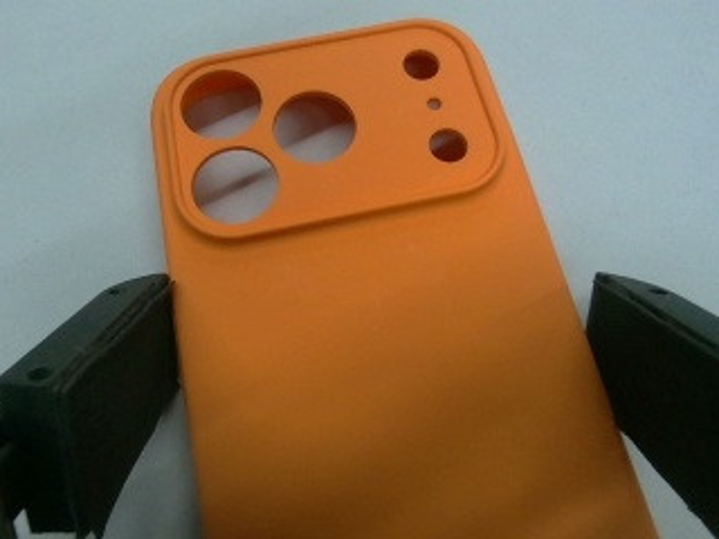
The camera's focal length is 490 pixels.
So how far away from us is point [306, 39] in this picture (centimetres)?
9.6 centimetres
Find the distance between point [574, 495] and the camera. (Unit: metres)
0.081 metres
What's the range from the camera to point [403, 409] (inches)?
3.2 inches
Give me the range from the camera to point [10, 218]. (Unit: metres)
0.106 metres
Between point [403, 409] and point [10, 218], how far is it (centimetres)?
9.7 centimetres
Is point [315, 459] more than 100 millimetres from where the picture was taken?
No
